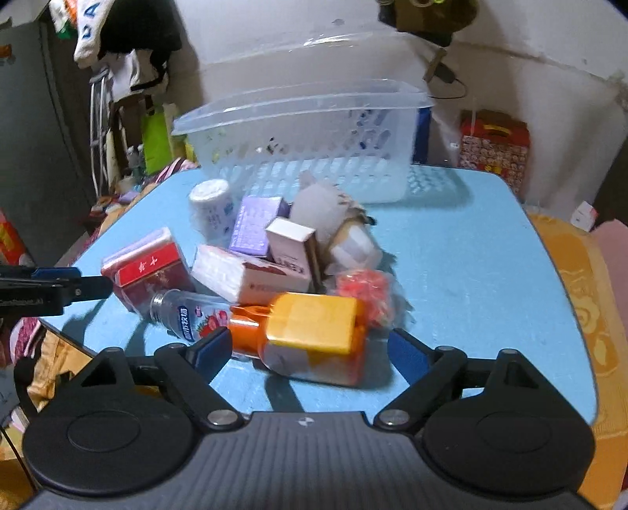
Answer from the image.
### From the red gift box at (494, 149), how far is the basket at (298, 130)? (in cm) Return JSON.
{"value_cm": 86.4}

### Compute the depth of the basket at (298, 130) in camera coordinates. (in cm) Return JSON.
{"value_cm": 26.3}

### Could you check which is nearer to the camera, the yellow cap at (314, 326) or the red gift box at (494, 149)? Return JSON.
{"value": "yellow cap"}

